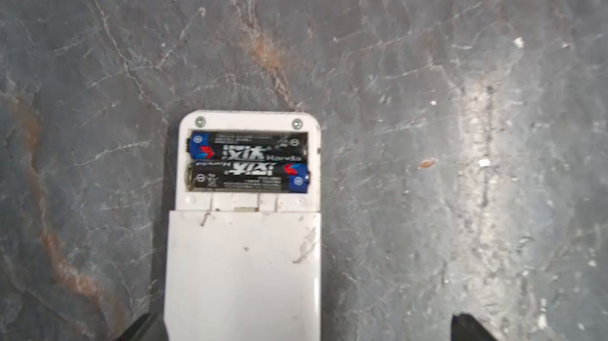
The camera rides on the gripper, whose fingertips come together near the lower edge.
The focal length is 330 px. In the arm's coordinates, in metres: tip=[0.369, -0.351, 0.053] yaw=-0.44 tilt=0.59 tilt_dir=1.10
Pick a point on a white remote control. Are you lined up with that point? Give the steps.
White remote control: at (242, 295)
Spot straight below the gripper: (300, 308)
Error right in the image ≈ -0.020 m
Error up in the image ≈ 0.005 m
Image right, in the arm's axes = (cos(yaw), sin(yaw)) = (cos(-0.44), sin(-0.44)) = (0.905, -0.426)
Image up, in the arm's axes = (-sin(yaw), cos(yaw)) = (0.426, 0.905)
Move = error right × image right + error up × image up = -0.020 × (0.905, -0.426) + 0.005 × (0.426, 0.905) = (-0.016, 0.013) m
Goal = tip + move = (0.369, -0.351) + (-0.016, 0.013) = (0.353, -0.338) m
Distance to move = √((-0.016)² + 0.013²) = 0.021 m
Lined up (within 0.02 m)? 0.021 ≥ 0.02, so no
